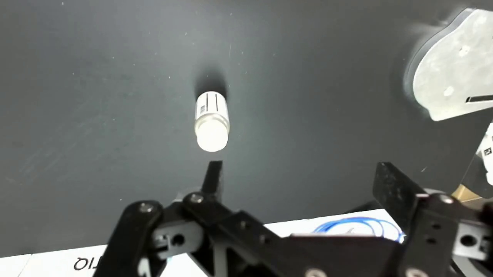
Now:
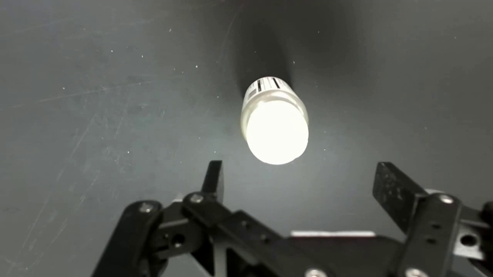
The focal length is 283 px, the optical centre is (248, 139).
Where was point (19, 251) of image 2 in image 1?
[17, 174]
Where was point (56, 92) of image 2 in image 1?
[66, 75]
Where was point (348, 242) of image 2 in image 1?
on the gripper
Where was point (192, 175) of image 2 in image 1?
[156, 139]
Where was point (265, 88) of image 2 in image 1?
[210, 109]
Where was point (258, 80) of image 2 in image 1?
[207, 95]
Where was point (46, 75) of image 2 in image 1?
[60, 63]
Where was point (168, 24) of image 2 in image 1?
[154, 49]
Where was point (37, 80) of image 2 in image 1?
[53, 65]
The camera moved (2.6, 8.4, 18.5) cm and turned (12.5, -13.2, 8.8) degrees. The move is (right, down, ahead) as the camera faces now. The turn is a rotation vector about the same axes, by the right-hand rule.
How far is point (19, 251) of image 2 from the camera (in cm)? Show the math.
Match in image 1: (17, 174)
Lens distortion: small
Without the rotation = (17, 174) rotated by (-12.5, 13.2, -8.8) degrees = (111, 258)
Shift in x = 111 - 19 = 92 px
Pixels from centre = 111 - 248 = -137 px
Depth = (focal length × move right - pixels from centre × move ahead) / shift = (283 × 2.6 - (-137) × 18.5) / 92 = (735.8 - (-2534.5)) / 92 = 3270.3 / 92 = 35.5 cm
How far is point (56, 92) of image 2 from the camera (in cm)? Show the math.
Match in image 1: (66, 75)
Lens distortion: small
Without the rotation = (66, 75) rotated by (-12.5, 13.2, -8.8) degrees = (147, 162)
Shift in x = 147 - 56 = 91 px
Pixels from centre = 147 - 248 = -101 px
Depth = (focal length × move right - pixels from centre × move ahead) / shift = (283 × 2.6 - (-101) × 18.5) / 91 = (735.8 - (-1868.5)) / 91 = 2604.3 / 91 = 28.6 cm
